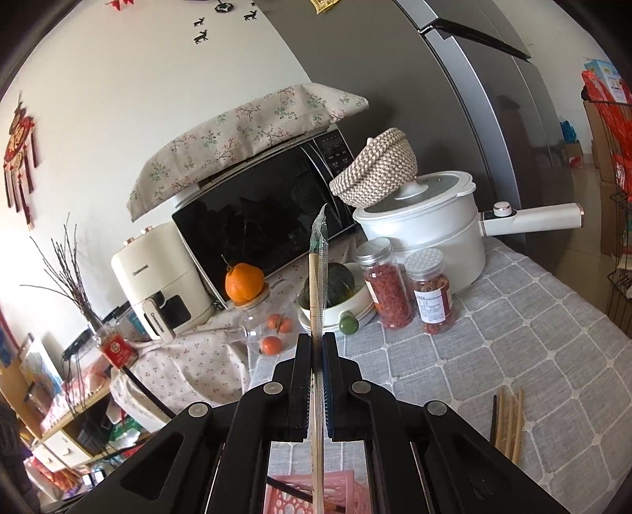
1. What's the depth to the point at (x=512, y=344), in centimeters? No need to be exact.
24 centimeters.
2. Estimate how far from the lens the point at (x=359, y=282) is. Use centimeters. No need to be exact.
The camera is 45 centimeters from the point at (x=359, y=282).
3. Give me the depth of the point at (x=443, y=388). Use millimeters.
Close to 251 millimeters.
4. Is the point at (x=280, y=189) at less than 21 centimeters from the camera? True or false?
False.
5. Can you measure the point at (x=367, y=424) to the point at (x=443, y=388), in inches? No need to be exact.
Looks like 10 inches.
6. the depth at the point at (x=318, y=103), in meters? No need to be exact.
About 0.46 meters from the camera.
